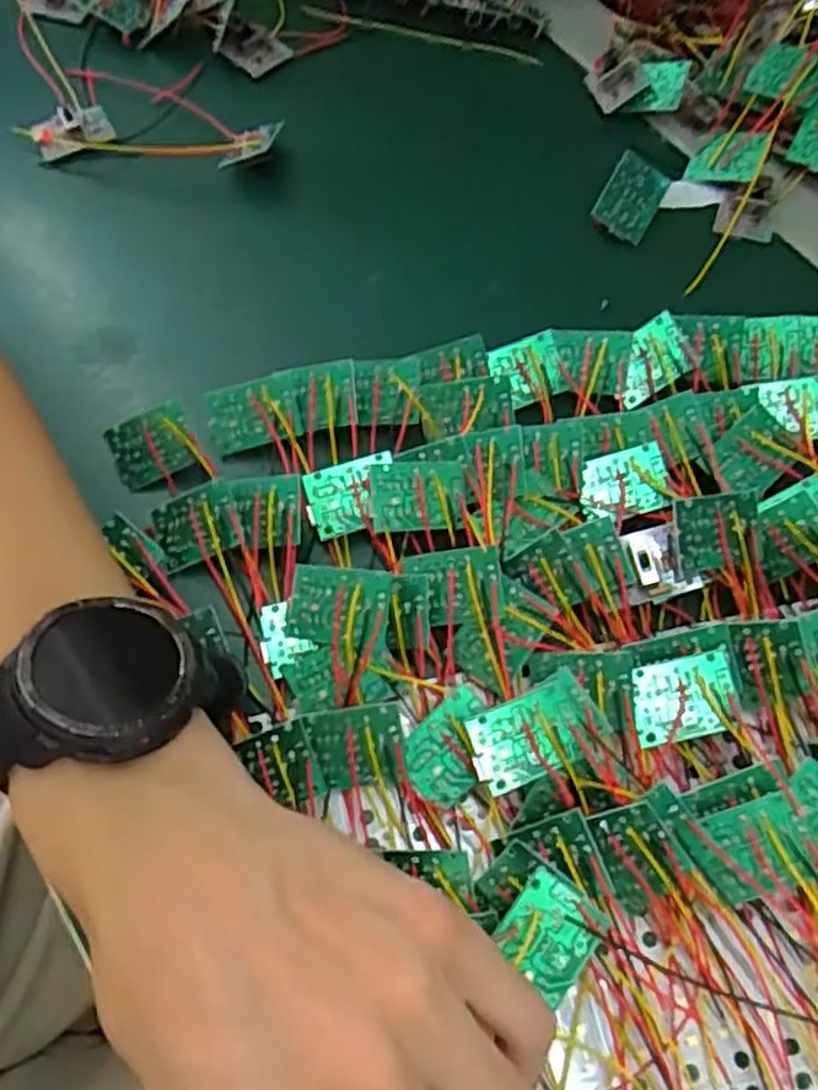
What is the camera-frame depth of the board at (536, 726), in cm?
27.0
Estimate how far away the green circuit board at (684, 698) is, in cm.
27.9
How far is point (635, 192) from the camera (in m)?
0.388
